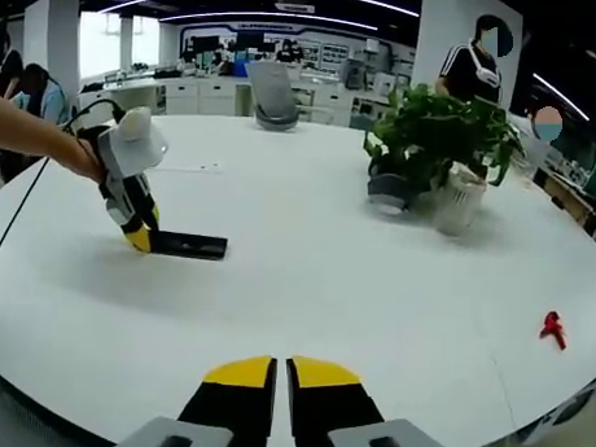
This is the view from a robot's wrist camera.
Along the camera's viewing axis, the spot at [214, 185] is 0.564 m out.
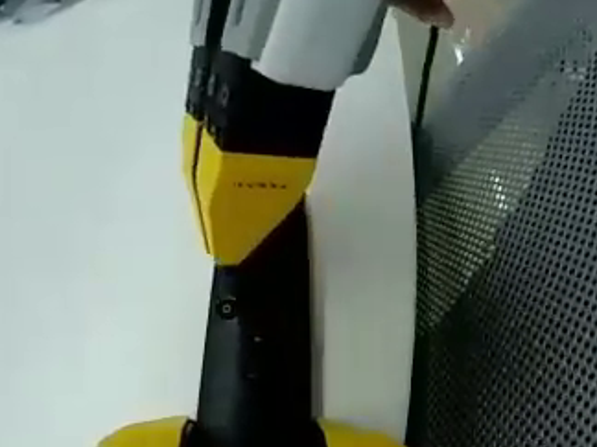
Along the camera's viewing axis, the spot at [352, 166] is 0.211 m out.
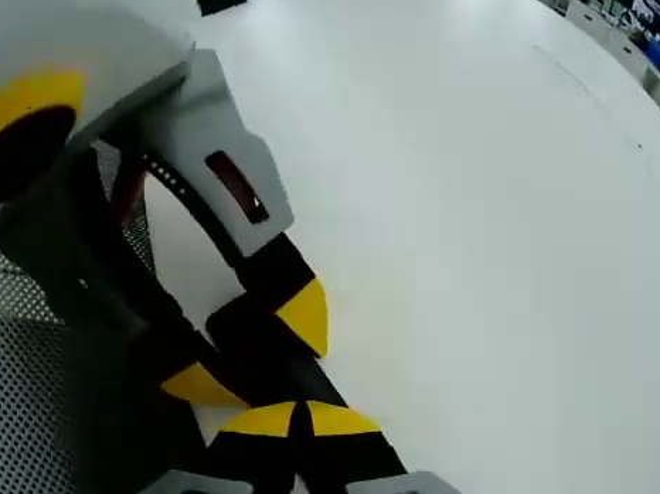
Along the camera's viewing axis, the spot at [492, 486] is 0.107 m out.
